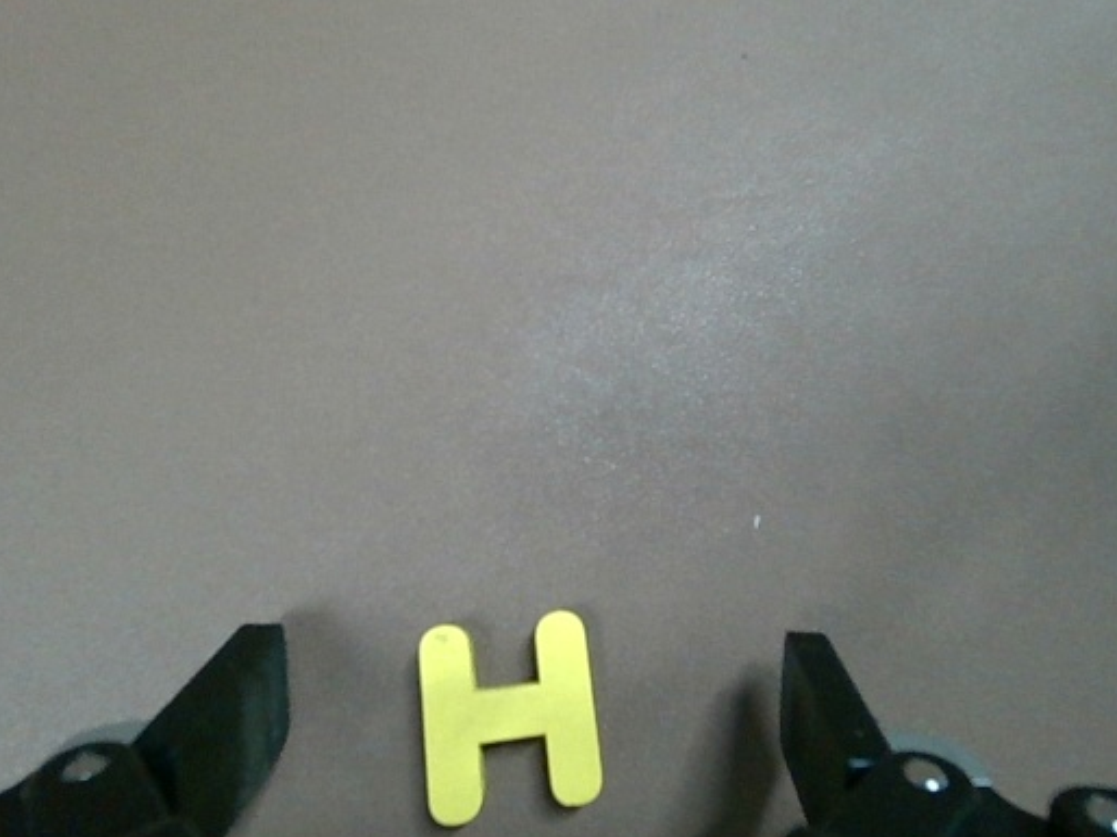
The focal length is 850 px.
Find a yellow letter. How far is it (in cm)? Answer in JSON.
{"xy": [468, 716], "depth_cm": 14.3}
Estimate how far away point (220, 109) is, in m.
0.182
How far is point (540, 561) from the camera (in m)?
0.159
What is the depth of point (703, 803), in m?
0.149
